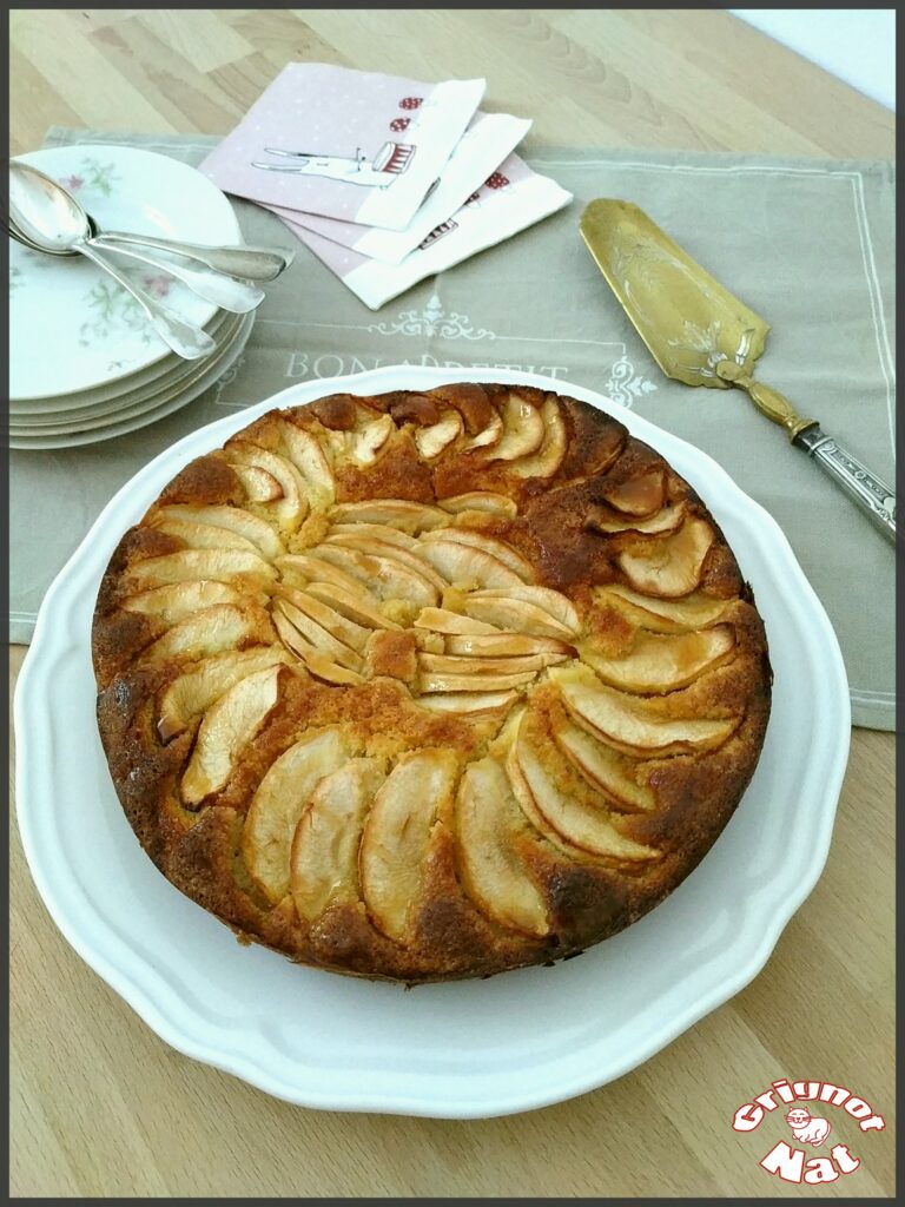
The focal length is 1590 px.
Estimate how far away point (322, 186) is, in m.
0.853
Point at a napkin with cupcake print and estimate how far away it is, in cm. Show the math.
Pixel: (382, 171)
Edge pixels: (222, 143), (566, 204)
Size in the image = √((566 − 222)² + (204 − 143)²) = 349 px
Physical size ≈ 18.9 cm
Distance from the camera = focal length × physical size ÷ size in the image = 1590 × 18.9 ÷ 349 = 86.1 cm
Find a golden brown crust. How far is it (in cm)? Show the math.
Pixel: (430, 683)
Edge pixels: (101, 687), (767, 672)
Size in the image = √((767 − 101)² + (687 − 672)²) = 666 px
Physical size ≈ 25.8 cm
Distance from the camera = focal length × physical size ÷ size in the image = 1590 × 25.8 ÷ 666 = 61.6 cm
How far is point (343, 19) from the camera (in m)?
0.962
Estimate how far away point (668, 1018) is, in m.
0.575
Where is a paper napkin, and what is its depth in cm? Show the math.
Pixel: (450, 237)
Edge pixels: (337, 275), (563, 189)
Size in the image = √((563 − 337)² + (275 − 189)²) = 242 px
Physical size ≈ 12.8 cm
Distance from the camera = focal length × physical size ÷ size in the image = 1590 × 12.8 ÷ 242 = 84.1 cm
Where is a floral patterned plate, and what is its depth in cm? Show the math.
Pixel: (87, 292)
Edge pixels: (34, 396), (171, 159)
Size in the image = √((171 − 34)² + (396 − 159)²) = 274 px
Physical size ≈ 13.3 cm
Distance from the camera = focal length × physical size ÷ size in the image = 1590 × 13.3 ÷ 274 = 77.2 cm
